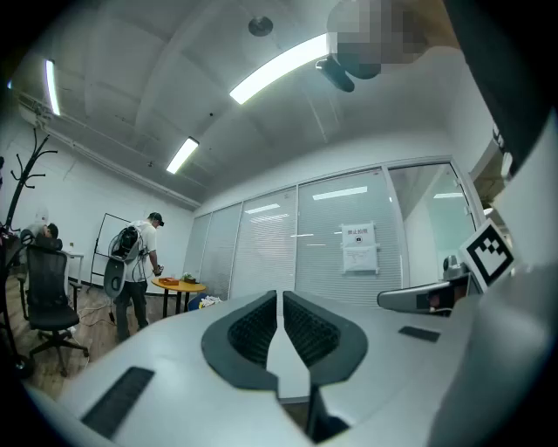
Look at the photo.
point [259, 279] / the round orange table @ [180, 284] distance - 5 feet
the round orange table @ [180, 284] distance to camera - 7 feet
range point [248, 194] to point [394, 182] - 7 feet
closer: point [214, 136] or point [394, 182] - Point [394, 182]
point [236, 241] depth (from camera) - 7 feet
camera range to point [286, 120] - 7 feet
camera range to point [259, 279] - 6 feet
